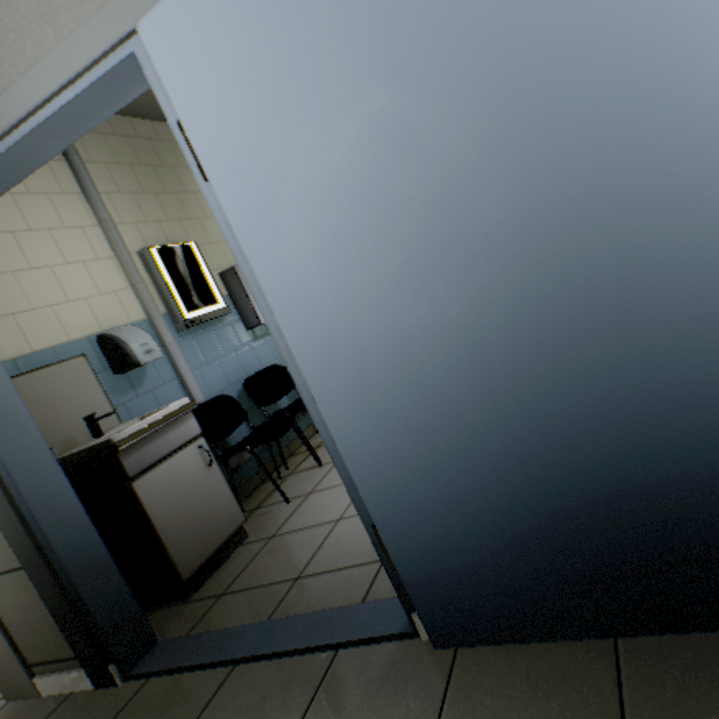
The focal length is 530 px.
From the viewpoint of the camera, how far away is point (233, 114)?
4.58ft

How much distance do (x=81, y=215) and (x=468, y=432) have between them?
3.62m

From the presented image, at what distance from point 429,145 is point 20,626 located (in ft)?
9.48

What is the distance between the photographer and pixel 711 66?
2.97ft

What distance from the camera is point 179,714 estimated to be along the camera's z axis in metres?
2.09

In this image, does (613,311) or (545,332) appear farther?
(545,332)

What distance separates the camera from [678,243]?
102 centimetres

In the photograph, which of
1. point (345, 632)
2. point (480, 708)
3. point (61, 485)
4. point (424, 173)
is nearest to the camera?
point (424, 173)

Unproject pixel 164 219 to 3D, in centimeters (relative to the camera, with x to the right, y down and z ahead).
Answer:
(-163, -121, 465)

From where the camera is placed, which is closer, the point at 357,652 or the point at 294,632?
the point at 357,652

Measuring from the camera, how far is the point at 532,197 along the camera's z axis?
113cm

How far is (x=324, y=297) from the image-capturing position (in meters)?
1.46

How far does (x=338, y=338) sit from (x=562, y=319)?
0.61 metres

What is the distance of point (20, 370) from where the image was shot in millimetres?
3254

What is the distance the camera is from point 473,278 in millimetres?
1247

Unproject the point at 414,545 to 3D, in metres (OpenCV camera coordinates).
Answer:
(0.17, 0.56, 1.60)

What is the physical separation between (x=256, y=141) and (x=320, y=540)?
220cm

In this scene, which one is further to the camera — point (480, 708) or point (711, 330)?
point (480, 708)

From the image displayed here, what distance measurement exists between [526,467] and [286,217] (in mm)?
919

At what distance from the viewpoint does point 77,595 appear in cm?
246

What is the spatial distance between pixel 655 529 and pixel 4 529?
258cm

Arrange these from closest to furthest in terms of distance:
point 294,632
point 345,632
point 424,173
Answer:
point 424,173 → point 345,632 → point 294,632

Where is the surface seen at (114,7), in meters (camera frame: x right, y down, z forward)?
(-0.69, -1.00, 1.54)
